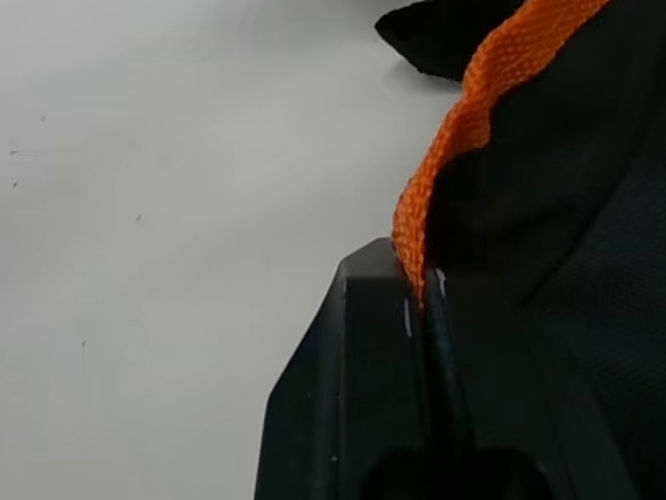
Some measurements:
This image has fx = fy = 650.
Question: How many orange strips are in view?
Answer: Just one.

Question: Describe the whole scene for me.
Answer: A black fabric item with a woven orange edge strip fills the right side, over a pale surface with a few small dark specks. The dark gripper comes in from the bottom, and the lower end of the orange strip meets its tip. Another black piece with a pointed end pokes out near the top.

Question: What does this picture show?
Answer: A dark gripper at the edge of a black fabric item with orange trim, above a whitish surface.

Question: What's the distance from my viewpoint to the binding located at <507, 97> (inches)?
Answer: As far as I can tell, the binding located at <507, 97> is 4.1 inches from the camera.

